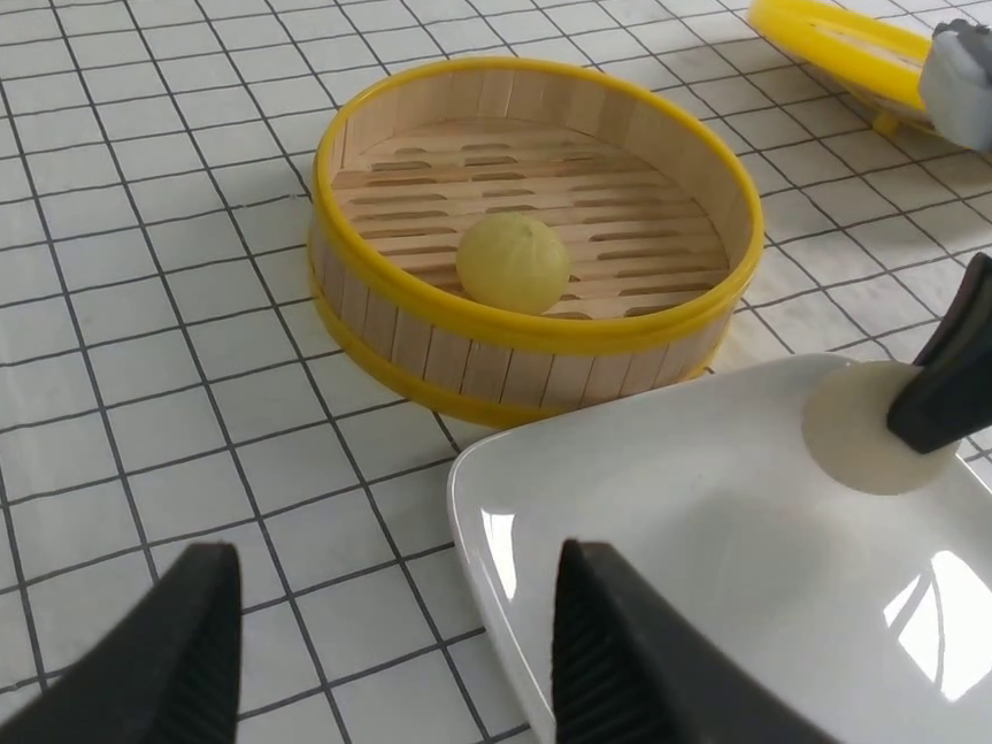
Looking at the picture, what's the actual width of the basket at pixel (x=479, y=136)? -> 21.0 centimetres
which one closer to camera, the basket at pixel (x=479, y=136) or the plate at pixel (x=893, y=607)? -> The plate
